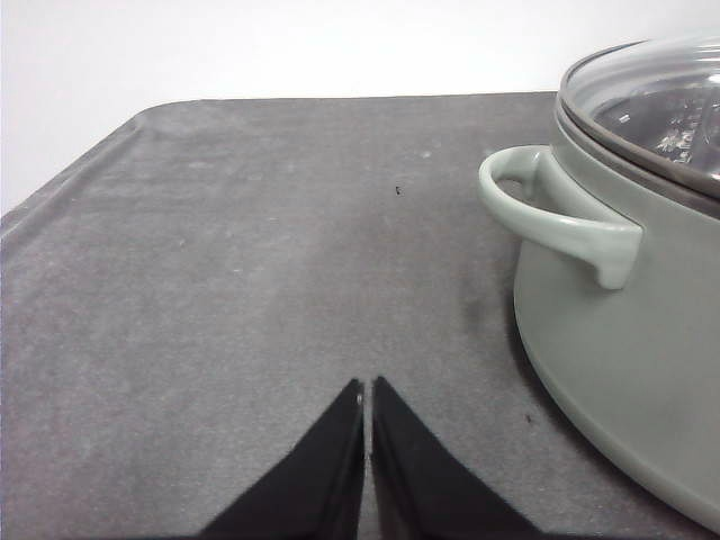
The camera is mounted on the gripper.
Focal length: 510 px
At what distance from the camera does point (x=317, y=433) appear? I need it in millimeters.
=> Point (x=317, y=433) sits 98 millimeters from the camera.
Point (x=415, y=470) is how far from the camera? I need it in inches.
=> Point (x=415, y=470) is at a depth of 3.3 inches.
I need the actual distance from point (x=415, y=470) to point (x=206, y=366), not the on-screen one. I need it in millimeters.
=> Between point (x=415, y=470) and point (x=206, y=366), the distance is 240 millimeters.
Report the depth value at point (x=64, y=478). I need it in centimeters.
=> In this image, the depth of point (x=64, y=478) is roughly 24.2 centimeters.
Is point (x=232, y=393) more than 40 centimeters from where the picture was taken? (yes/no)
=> No
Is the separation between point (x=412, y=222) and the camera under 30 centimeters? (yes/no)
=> No
